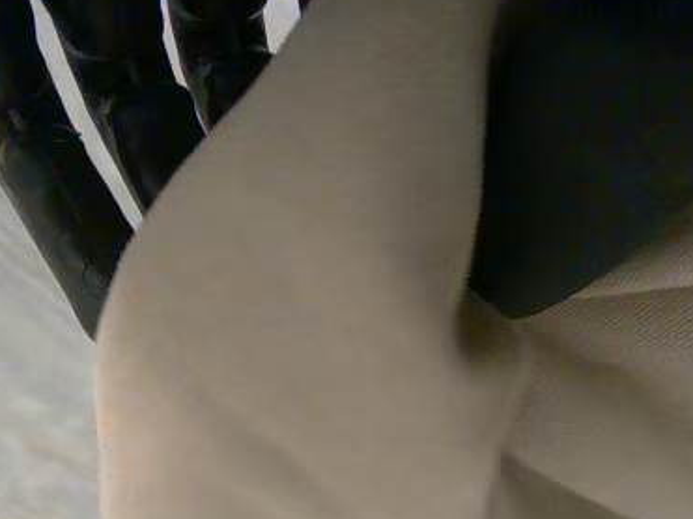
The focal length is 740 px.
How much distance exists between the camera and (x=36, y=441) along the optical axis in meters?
0.550

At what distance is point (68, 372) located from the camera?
571 millimetres

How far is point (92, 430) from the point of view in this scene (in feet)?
1.876

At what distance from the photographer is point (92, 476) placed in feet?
1.850

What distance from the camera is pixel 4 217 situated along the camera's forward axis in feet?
1.874

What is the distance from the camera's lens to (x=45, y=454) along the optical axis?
1.810 ft
